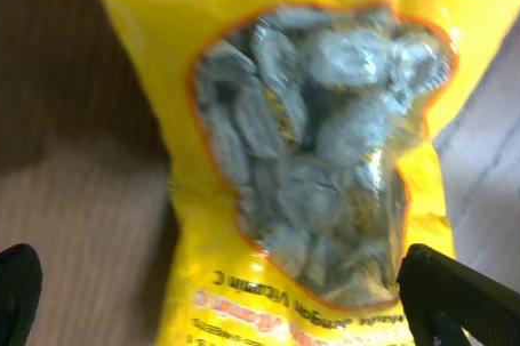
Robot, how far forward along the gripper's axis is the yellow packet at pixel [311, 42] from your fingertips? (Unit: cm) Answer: 2.1
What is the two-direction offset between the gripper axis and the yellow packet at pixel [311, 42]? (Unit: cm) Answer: right by 2.3 / up by 5.5
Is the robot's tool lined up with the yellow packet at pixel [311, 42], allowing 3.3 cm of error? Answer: no
